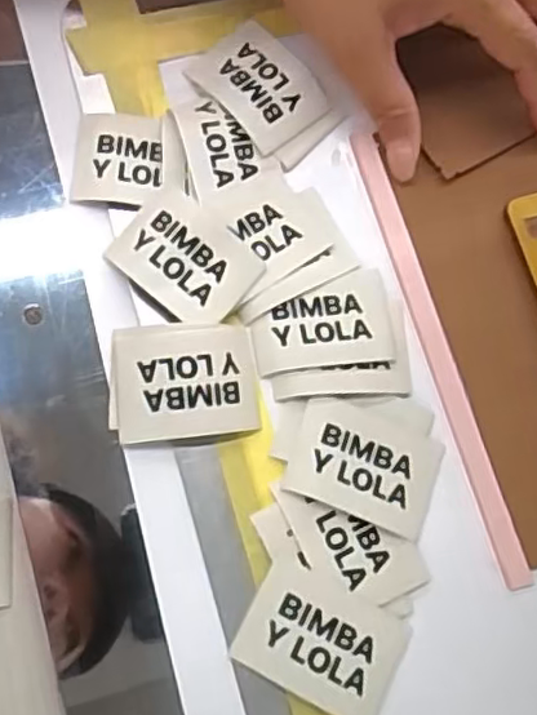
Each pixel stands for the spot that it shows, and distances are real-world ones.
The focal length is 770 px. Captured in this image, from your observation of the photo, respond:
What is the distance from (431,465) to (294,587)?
0.072m

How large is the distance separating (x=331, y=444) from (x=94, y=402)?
13.21 inches

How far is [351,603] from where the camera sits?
29.4cm

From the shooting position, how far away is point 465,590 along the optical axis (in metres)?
0.306

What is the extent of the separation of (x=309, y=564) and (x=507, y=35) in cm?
22.4

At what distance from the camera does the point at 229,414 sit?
30.0 centimetres

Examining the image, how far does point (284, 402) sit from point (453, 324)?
0.081 meters

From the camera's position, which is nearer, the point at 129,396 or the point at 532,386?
the point at 129,396

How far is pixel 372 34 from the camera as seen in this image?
31.7cm

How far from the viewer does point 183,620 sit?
0.993 feet

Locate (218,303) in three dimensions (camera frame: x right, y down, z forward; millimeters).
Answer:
(-20, -21, 308)

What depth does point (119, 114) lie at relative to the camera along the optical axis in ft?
1.054

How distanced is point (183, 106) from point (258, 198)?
5.3cm

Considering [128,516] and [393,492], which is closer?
[393,492]

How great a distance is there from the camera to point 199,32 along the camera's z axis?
342 millimetres

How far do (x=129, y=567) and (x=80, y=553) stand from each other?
40mm

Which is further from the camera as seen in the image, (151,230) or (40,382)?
(40,382)

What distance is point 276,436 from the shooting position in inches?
12.06

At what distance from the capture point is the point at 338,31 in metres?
0.322

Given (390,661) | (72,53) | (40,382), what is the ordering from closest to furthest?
(390,661) < (72,53) < (40,382)

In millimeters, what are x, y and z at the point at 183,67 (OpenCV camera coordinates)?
(-38, -129, 337)

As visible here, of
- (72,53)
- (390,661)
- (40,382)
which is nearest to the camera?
(390,661)

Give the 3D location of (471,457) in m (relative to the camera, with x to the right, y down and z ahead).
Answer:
(0.081, 0.040, 0.318)
